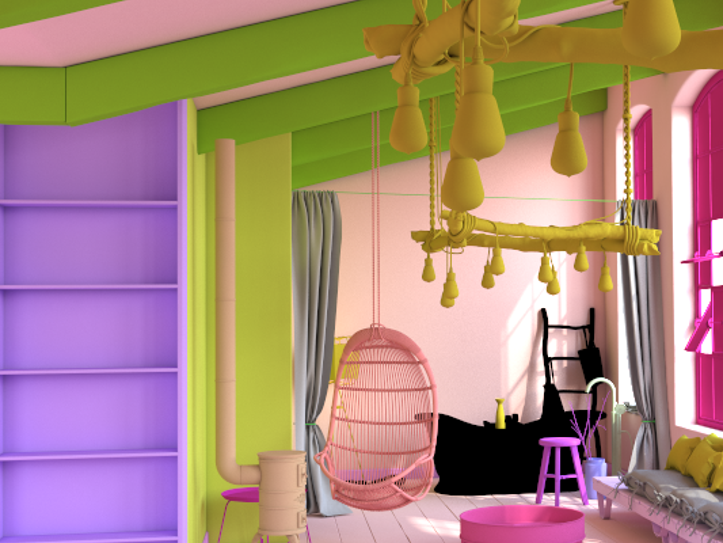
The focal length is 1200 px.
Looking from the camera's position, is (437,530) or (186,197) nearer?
(186,197)

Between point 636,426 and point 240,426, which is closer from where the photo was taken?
point 240,426

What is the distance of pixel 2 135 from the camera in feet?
23.2

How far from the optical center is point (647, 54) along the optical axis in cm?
201

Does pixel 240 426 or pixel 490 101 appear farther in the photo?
pixel 240 426

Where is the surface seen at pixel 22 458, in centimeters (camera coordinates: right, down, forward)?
(-185, 102, 684)

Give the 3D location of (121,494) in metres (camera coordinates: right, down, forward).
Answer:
(-1.37, 1.28, 7.09)

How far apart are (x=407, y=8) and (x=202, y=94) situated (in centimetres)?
114

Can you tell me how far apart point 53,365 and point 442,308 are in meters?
6.00

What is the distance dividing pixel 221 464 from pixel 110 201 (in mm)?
1832

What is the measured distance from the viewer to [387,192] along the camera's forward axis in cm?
1251

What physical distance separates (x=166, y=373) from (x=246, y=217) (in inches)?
89.2

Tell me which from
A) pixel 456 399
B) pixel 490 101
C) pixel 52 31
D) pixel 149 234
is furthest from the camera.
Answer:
pixel 456 399

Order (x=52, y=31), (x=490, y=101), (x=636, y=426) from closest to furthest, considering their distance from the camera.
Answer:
(x=490, y=101), (x=52, y=31), (x=636, y=426)

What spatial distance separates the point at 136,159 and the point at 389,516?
4.30 meters

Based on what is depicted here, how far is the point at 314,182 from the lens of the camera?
12317 millimetres

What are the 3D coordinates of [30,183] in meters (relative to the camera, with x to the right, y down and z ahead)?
(-1.88, -0.50, 7.12)

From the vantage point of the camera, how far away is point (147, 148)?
717 centimetres

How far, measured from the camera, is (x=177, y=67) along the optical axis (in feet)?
20.2

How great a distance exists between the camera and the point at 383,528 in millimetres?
9565

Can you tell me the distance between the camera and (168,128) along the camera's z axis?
7.18 meters

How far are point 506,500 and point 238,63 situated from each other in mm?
5948

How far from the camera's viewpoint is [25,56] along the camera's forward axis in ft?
19.3
